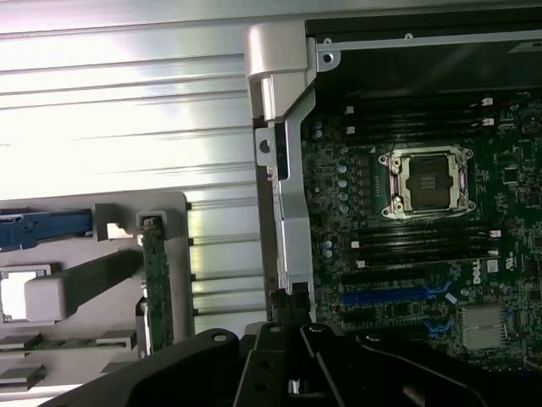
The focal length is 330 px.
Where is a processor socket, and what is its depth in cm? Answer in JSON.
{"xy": [428, 175], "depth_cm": 35.1}
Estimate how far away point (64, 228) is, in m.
0.285
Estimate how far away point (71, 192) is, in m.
0.368
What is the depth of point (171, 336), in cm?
34.4
